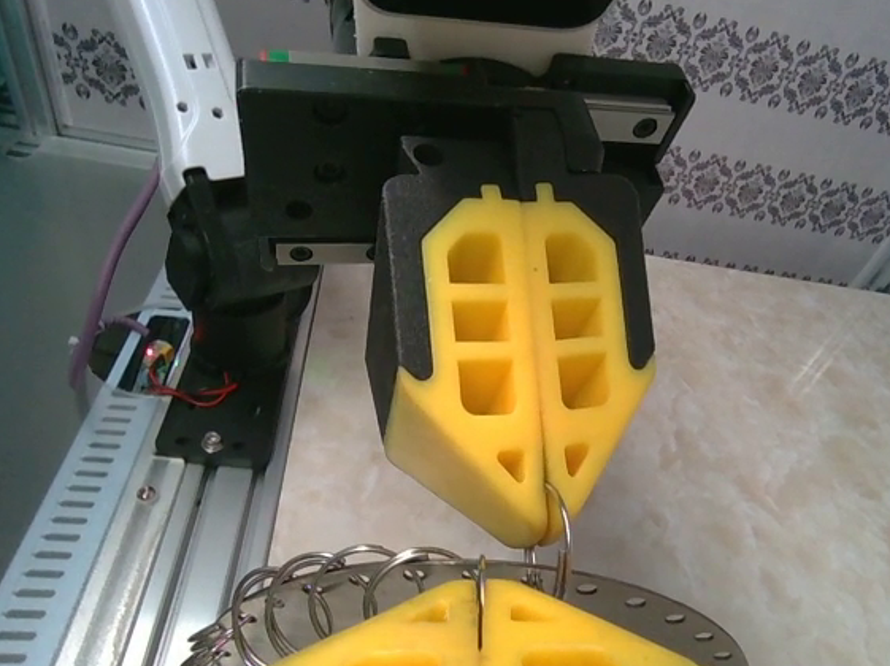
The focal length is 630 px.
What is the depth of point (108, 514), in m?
0.358
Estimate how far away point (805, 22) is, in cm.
62.7
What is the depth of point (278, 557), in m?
0.363
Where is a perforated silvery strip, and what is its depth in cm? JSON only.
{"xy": [19, 635], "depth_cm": 30.6}
